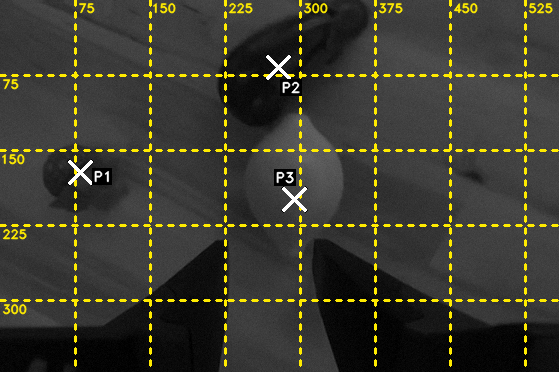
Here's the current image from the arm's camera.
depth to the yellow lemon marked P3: 14.7 cm
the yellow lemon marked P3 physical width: 4.6 cm
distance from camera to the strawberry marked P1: 17.6 cm
